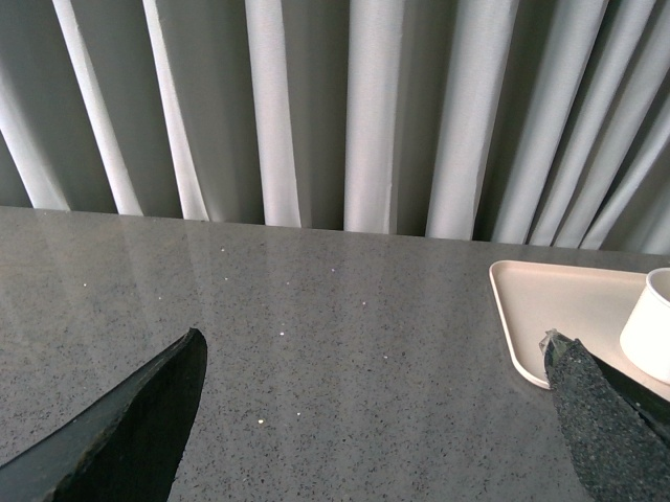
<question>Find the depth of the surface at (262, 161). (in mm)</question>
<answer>619 mm</answer>
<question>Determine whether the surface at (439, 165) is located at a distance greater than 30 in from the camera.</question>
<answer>no</answer>
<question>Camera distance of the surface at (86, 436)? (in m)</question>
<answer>0.065 m</answer>
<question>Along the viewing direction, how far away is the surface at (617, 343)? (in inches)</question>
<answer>17.9 in</answer>
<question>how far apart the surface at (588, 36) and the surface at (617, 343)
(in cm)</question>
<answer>34.6 cm</answer>
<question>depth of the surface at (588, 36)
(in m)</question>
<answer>0.467 m</answer>
